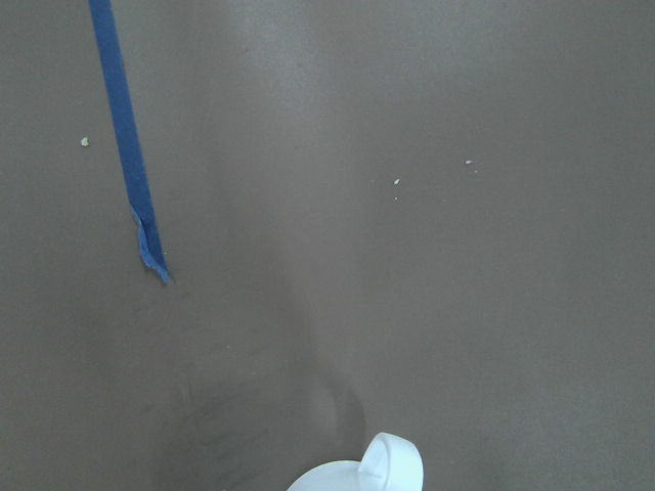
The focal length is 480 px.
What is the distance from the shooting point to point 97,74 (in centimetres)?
21.8

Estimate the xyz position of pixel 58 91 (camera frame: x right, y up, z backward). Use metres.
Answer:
(-0.122, 0.071, -0.216)

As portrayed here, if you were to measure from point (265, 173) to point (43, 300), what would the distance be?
115 mm

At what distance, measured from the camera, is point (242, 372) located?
21.8 cm

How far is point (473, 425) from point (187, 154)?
0.184m

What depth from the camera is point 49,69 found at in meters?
0.216

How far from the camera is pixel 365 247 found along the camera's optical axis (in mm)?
224

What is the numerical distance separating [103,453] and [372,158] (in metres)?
0.182

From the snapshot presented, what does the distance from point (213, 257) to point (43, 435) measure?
10.9 cm

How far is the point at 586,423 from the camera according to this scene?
0.229 meters

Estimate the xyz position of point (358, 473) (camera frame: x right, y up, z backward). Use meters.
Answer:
(0.013, -0.097, -0.206)

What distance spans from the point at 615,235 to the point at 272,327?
0.173 metres

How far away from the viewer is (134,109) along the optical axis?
218 mm

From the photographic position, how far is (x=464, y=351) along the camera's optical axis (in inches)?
8.89

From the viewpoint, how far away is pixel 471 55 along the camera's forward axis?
0.758ft

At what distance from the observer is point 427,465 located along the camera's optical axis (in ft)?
0.731

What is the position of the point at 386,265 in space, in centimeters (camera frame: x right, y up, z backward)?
(2.8, -0.8, -22.5)

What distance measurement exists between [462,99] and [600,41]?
0.078m
